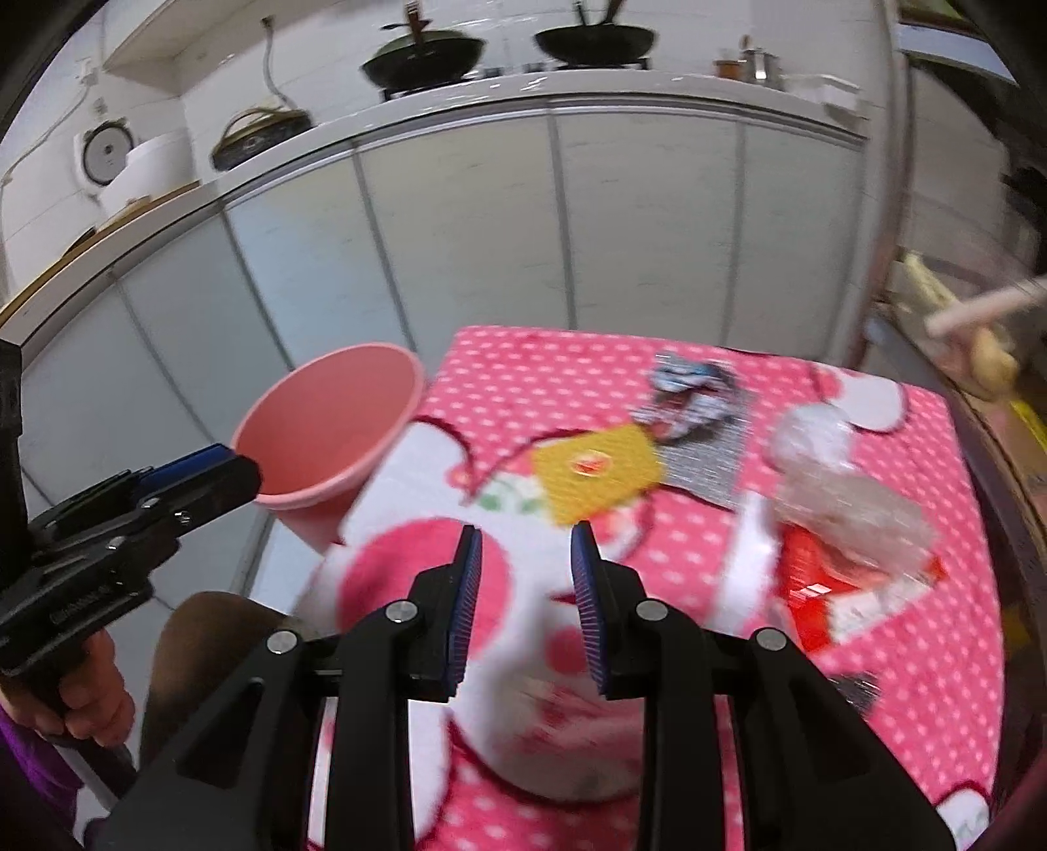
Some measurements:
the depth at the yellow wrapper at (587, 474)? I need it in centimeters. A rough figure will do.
I'd estimate 24cm.

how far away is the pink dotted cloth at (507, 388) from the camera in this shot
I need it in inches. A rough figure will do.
14in, roughly.

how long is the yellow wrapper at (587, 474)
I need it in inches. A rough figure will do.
I make the yellow wrapper at (587, 474) about 3in.

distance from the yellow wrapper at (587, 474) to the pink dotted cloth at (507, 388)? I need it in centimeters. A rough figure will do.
~13cm

